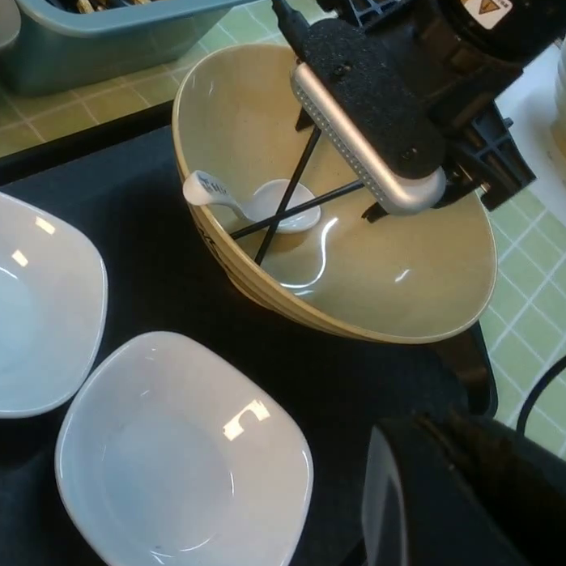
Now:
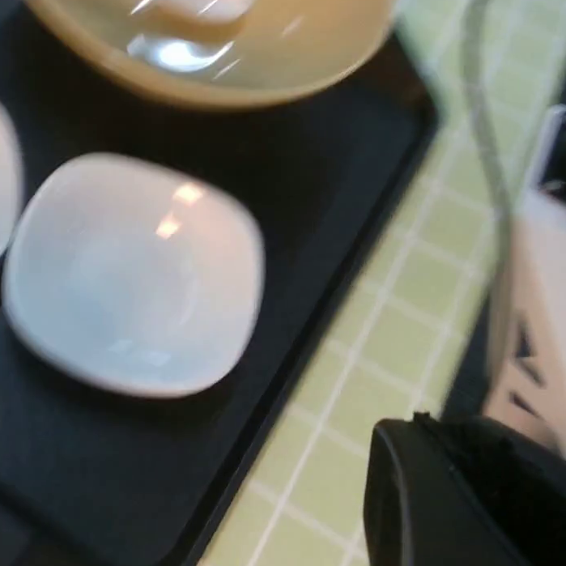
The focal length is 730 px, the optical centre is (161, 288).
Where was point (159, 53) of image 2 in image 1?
hidden
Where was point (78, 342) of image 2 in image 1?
[110, 522]
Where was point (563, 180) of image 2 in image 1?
out of view
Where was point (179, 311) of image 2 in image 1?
[218, 521]
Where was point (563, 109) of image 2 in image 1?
out of view
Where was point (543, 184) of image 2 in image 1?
out of view
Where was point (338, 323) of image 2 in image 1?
out of view
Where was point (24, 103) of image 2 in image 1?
[119, 263]
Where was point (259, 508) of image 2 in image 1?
out of view
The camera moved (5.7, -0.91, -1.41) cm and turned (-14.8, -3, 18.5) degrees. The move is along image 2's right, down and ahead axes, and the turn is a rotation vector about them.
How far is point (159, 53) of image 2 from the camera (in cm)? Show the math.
In image 1: hidden, so can't triangulate
Depth ≈ 46.0 cm
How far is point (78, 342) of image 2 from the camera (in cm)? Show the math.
In image 1: (110, 522)
Lens distortion: small
Without the rotation = (110, 522) rotated by (14.8, 3, -18.5) degrees = (193, 327)
Parallax in x = 193 − 78 = 115 px
Pixels from centre = 193 − 161 = 32 px
Depth = (focal length × move right − pixels from centre × move ahead) ÷ parallax = (730 × 5.7 − 32 × (-1.41)) ÷ 115 = (4161 − (-45.12)) ÷ 115 = 4206.12 ÷ 115 = 36.6 cm
